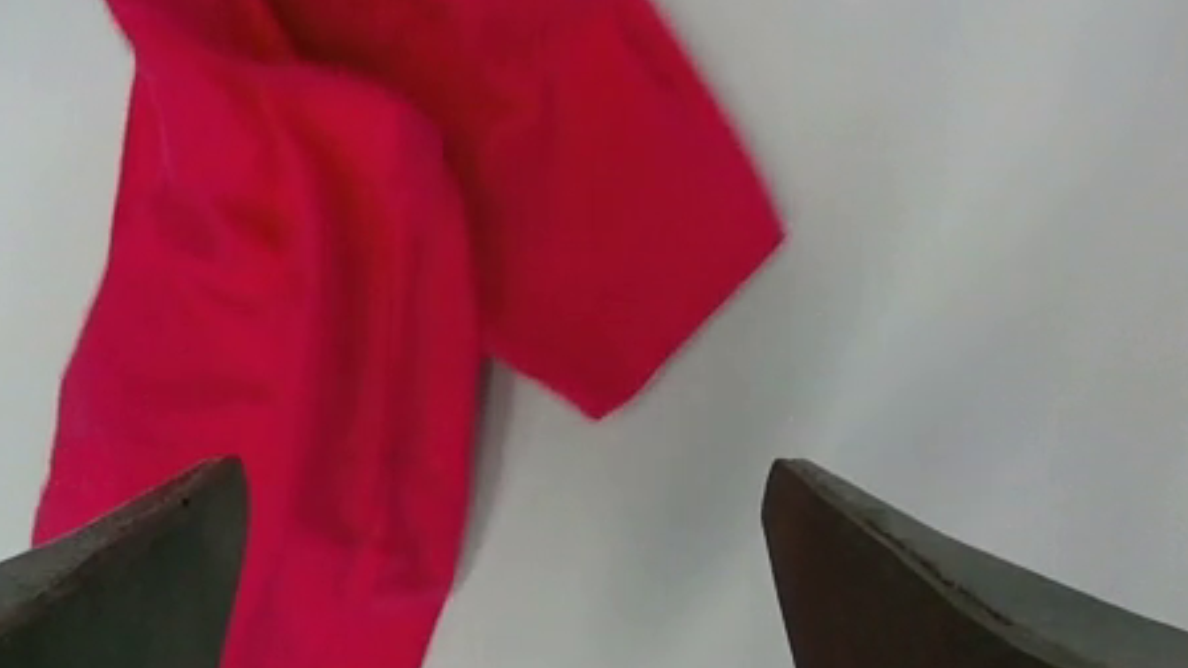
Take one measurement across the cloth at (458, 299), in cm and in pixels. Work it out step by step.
Actual size ≈ 23.9 cm
Edges: (80, 334), (751, 272)
Apparent size = √((751 − 80)² + (334 − 272)²) = 674 px
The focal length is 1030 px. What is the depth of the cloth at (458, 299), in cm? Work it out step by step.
Distance from the camera = focal length × actual size / apparent size = 1030 × 23.9 / 674 = 36.5 cm
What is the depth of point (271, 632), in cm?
34.3
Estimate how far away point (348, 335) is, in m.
0.343
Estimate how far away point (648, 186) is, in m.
0.334
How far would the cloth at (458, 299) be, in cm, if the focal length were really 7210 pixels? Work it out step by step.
Distance from the camera = focal length × actual size / apparent size = 7210 × 23.9 / 674 = 255.7 cm
